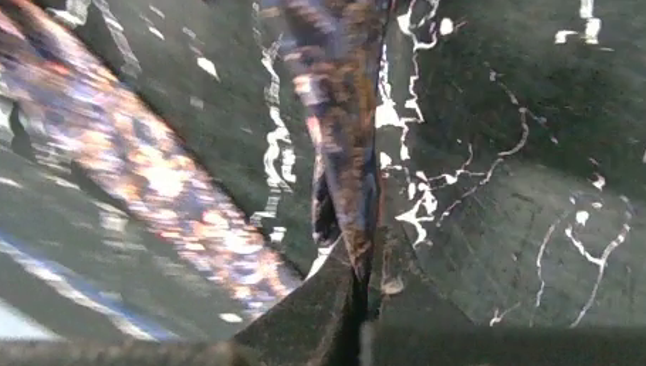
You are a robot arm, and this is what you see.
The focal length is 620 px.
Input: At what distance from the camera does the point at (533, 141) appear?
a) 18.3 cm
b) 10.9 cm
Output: a)
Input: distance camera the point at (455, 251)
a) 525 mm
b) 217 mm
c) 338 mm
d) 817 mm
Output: b)
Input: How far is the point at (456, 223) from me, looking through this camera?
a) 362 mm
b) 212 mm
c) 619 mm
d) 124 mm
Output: b)
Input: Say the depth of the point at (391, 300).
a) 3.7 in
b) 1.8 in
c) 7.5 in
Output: a)
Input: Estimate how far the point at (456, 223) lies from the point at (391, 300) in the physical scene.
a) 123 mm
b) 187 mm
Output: a)
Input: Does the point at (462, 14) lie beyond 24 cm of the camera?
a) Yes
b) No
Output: b)
